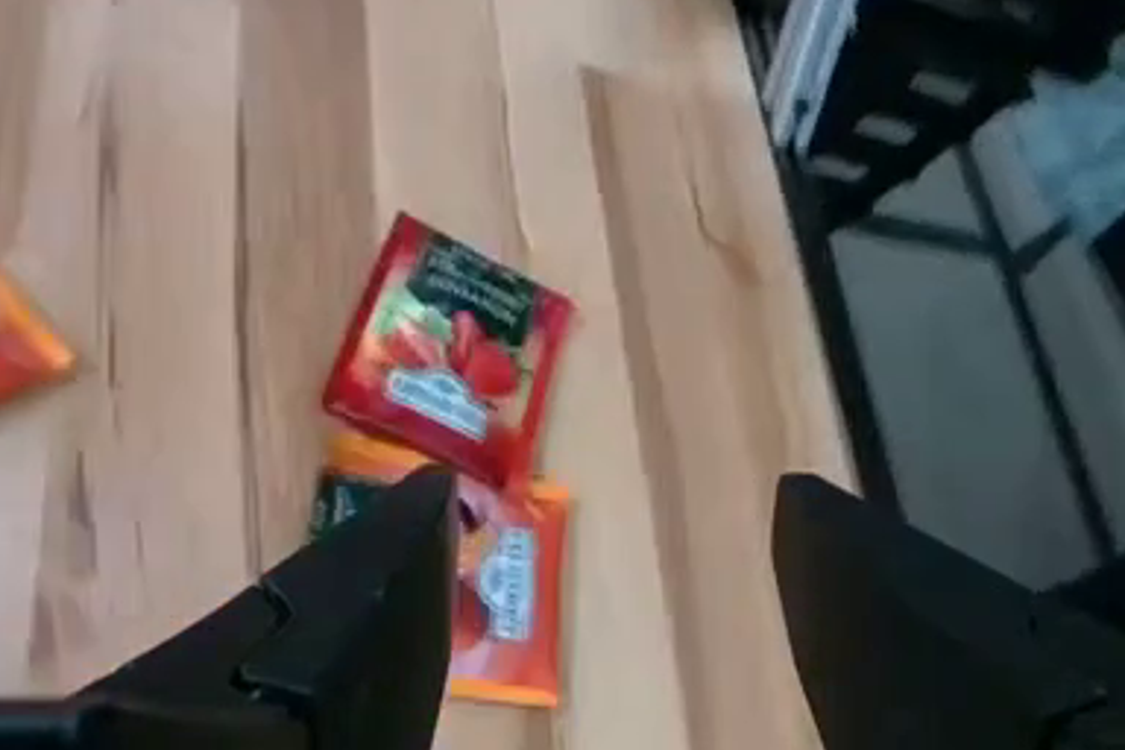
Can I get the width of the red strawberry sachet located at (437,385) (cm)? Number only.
6.5
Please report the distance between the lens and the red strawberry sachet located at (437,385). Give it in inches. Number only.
11.3
